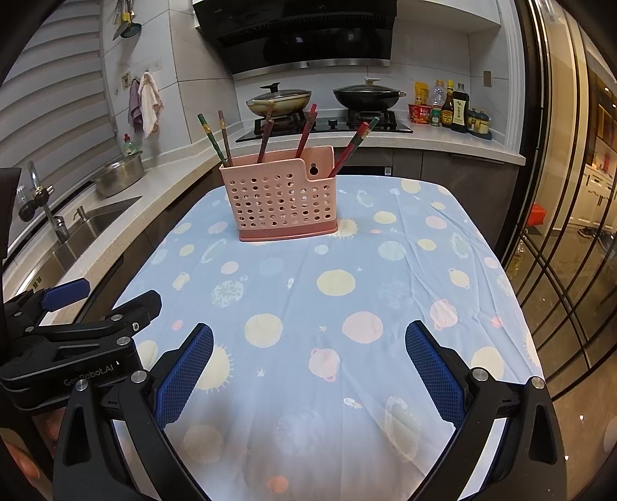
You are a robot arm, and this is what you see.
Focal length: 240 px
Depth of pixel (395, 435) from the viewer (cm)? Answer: 17.3 centimeters from the camera.
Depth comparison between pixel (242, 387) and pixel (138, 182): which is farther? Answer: Pixel (138, 182) is the farther one.
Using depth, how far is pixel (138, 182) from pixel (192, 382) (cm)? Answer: Best guess: 98.2 centimeters.
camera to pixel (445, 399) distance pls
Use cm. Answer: It's roughly 6.8 centimeters from the lens.
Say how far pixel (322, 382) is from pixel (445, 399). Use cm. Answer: I get 18.2 centimeters.
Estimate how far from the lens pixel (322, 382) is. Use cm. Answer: Estimated at 22.9 centimeters.
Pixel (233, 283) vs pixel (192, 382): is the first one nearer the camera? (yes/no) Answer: No.
